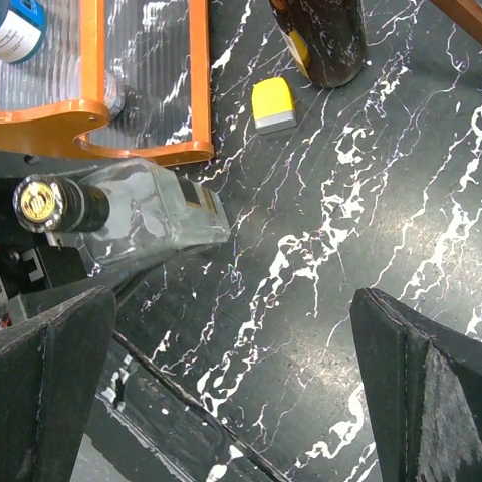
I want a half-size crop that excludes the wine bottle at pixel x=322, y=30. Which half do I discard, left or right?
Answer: Right.
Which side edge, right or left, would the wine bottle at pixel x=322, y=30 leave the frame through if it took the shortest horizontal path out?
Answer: Right.
